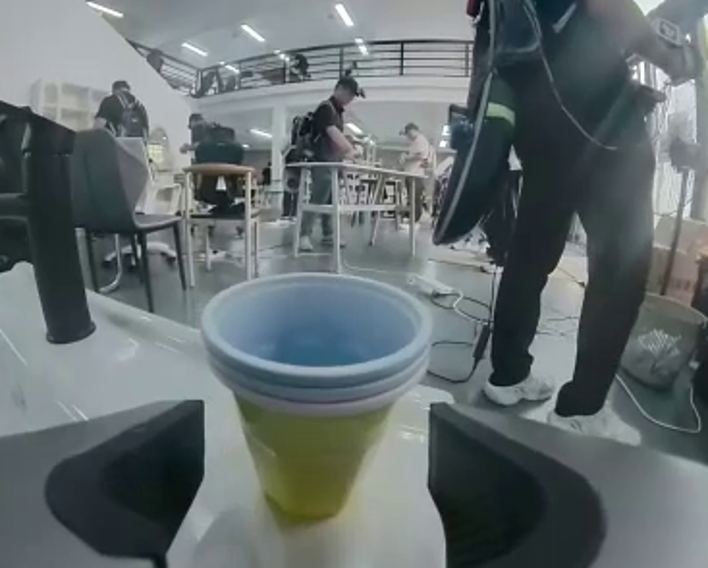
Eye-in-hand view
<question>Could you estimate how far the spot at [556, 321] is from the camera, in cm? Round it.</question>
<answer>157 centimetres or so.</answer>
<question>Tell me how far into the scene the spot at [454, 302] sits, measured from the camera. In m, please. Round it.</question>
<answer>Estimated at 1.69 metres.</answer>
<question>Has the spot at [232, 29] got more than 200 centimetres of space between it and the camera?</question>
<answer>yes</answer>
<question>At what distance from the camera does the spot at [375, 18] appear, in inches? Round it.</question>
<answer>That's 175 inches.</answer>
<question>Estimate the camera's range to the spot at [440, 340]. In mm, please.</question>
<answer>Depth: 1284 millimetres.</answer>
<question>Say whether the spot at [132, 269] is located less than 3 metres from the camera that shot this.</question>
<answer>yes</answer>
